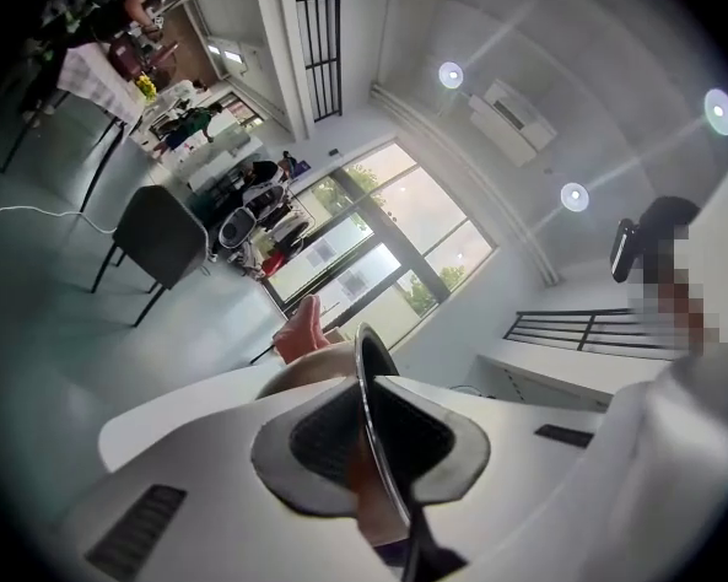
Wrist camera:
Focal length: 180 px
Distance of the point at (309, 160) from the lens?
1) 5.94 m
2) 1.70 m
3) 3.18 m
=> 3)
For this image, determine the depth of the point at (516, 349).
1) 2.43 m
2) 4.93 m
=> 1)
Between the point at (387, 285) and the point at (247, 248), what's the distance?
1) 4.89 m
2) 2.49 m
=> 2)
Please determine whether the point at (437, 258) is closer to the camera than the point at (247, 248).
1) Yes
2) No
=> 2)
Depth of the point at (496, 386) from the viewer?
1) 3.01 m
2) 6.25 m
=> 1)
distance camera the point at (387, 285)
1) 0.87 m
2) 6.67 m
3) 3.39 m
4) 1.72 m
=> 3)
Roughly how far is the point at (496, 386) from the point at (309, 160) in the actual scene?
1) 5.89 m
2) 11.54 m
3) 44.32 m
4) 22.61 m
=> 1)
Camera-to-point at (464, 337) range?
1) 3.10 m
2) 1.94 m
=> 1)
